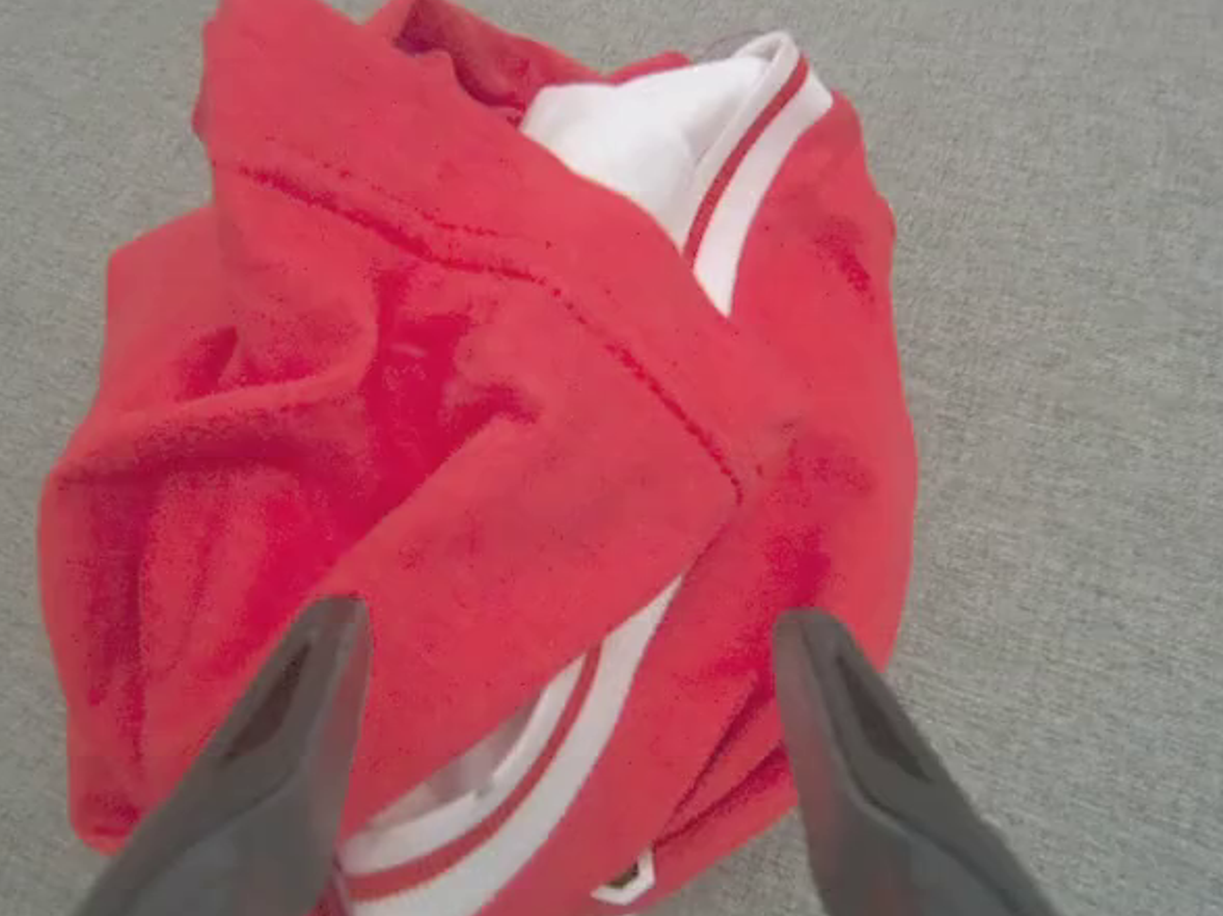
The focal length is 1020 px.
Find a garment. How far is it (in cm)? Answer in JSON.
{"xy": [499, 376], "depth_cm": 12.2}
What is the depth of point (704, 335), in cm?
13.6
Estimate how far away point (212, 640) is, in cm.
12.8
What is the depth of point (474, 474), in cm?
11.9
